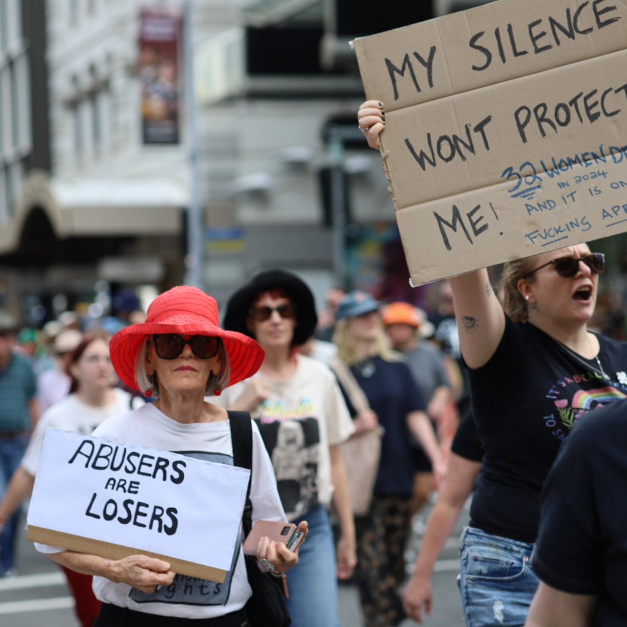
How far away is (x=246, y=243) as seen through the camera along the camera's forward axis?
25972 mm

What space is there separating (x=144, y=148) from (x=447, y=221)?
2749 cm

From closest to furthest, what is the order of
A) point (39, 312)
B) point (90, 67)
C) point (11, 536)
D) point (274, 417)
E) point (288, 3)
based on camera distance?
point (274, 417) < point (11, 536) < point (288, 3) < point (90, 67) < point (39, 312)

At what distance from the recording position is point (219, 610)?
3608mm

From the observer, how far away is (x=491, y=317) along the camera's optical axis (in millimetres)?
3487

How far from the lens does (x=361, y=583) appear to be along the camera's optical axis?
23.1 feet

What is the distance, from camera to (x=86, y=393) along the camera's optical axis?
655 centimetres

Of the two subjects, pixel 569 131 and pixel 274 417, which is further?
pixel 274 417

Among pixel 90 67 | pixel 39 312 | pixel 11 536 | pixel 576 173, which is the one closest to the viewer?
pixel 576 173

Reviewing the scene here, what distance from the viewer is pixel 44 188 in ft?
94.5

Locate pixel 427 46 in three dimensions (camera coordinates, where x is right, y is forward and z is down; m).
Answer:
(0.30, 3.28, -0.71)

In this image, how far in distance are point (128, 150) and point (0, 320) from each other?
20.4 m

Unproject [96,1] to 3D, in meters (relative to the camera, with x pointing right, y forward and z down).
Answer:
(-5.89, 33.43, -8.47)

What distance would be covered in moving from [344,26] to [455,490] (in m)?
15.5

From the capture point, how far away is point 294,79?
2369 cm

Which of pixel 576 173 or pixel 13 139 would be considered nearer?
pixel 576 173

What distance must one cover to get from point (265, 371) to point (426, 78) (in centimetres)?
227

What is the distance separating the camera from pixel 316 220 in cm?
2628

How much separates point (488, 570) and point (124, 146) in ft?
93.1

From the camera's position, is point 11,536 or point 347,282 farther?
point 347,282

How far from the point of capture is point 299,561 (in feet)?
16.2

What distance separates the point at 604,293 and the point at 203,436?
19623 millimetres

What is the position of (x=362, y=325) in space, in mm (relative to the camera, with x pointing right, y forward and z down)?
(303, 7583, 77)
